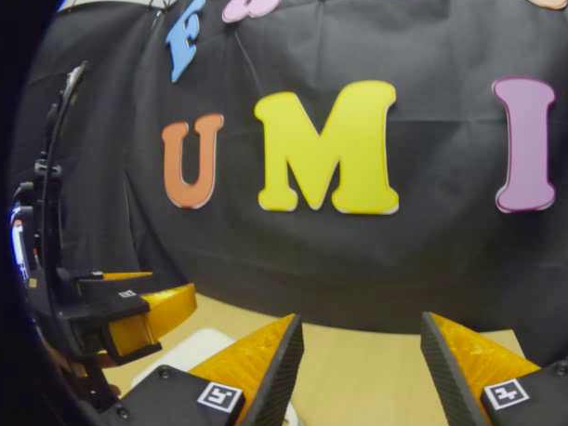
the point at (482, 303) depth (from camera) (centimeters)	60.6
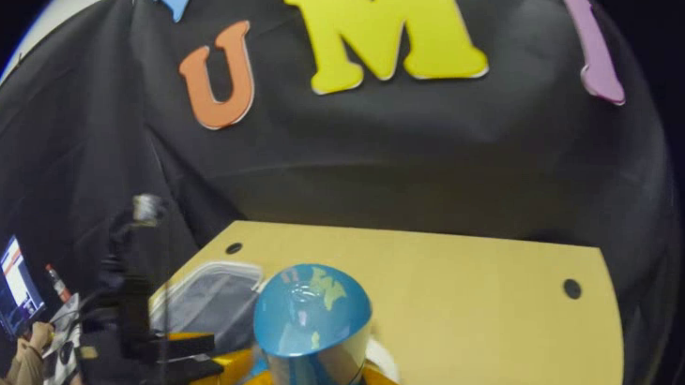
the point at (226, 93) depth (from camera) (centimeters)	68.8
